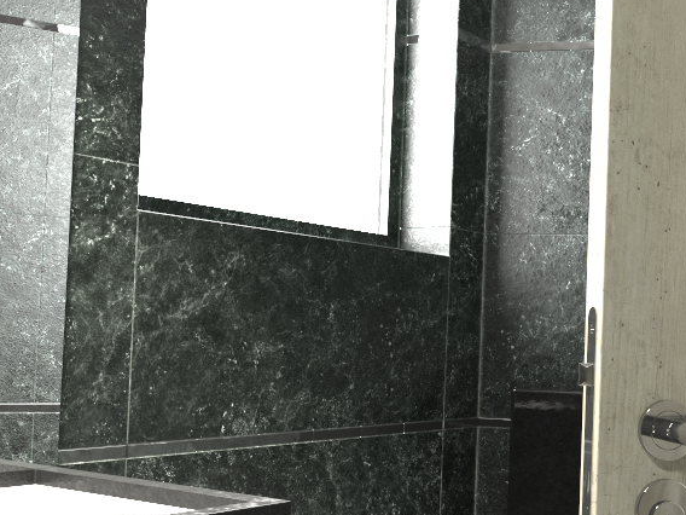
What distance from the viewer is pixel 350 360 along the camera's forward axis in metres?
2.69

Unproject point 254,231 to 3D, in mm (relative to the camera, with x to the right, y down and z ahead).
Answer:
(-192, -57, 2453)

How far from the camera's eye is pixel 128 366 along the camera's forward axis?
2197mm

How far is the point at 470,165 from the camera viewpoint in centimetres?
310

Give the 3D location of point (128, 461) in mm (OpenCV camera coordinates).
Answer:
(-416, 405, 2190)

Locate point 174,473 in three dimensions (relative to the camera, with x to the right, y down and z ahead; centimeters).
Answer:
(-34, 45, 227)

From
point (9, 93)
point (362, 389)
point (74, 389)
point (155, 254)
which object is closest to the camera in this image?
point (9, 93)

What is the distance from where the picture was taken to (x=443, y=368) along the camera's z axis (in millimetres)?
2982

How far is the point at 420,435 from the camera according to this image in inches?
114

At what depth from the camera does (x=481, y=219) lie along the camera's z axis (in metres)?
3.14

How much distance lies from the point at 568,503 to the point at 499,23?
4.72 feet

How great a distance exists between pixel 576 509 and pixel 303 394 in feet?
2.64

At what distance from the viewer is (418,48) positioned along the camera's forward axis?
10.3ft

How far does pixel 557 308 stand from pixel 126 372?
1.35m

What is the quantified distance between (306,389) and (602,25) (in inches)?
63.9

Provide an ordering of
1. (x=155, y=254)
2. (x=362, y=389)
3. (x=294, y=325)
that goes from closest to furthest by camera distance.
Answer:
1. (x=155, y=254)
2. (x=294, y=325)
3. (x=362, y=389)

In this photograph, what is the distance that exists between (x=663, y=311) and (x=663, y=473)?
17 cm

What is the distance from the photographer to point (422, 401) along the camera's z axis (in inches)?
114

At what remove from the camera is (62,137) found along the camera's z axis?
2.05 meters

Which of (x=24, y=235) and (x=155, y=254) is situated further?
(x=155, y=254)

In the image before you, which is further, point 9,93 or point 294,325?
point 294,325

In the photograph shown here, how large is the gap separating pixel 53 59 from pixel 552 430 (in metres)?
1.53

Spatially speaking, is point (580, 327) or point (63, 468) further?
point (580, 327)
